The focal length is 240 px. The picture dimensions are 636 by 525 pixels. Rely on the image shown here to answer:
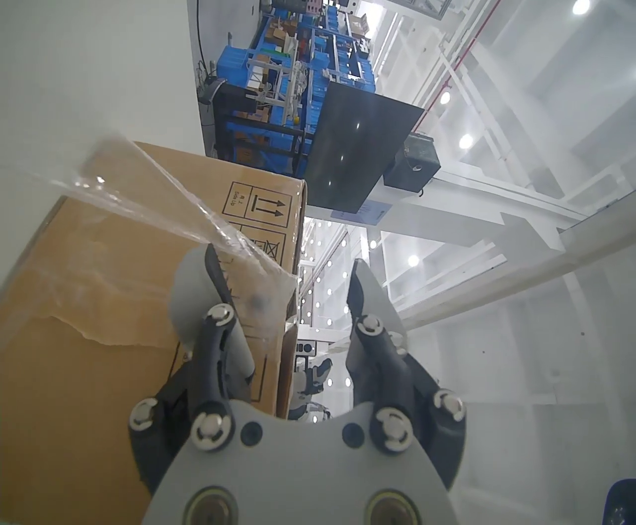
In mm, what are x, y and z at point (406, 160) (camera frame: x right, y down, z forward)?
(1327, -1375, 3030)

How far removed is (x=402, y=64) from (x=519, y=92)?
2404 millimetres

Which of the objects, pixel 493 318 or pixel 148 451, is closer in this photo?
pixel 148 451

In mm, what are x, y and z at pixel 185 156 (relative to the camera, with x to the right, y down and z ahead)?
(-94, -87, 185)

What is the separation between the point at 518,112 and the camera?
3502 millimetres

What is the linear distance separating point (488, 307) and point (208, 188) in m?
5.656

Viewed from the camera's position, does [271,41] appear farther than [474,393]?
No

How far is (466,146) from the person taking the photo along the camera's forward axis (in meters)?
4.128

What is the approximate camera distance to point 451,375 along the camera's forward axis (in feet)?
15.215

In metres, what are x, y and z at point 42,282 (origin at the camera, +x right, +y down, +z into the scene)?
(-0.145, 0.008, 0.121)

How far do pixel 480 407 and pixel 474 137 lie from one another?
16.046ft

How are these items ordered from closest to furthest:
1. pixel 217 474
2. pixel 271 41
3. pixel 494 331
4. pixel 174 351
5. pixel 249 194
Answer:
pixel 217 474 → pixel 174 351 → pixel 249 194 → pixel 271 41 → pixel 494 331

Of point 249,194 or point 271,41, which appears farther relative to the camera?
point 271,41

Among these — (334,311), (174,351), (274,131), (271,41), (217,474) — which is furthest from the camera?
(334,311)

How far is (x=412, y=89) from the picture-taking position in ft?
15.651

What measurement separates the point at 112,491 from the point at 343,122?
2.371 meters

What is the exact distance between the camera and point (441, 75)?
4359 mm

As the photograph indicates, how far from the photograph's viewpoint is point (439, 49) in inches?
167.64

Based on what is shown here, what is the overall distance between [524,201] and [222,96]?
457.6 centimetres

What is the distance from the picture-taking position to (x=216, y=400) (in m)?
0.064

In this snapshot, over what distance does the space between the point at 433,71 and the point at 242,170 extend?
617.1 centimetres

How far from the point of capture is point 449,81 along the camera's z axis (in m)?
4.433

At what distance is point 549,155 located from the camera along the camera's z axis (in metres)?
3.354
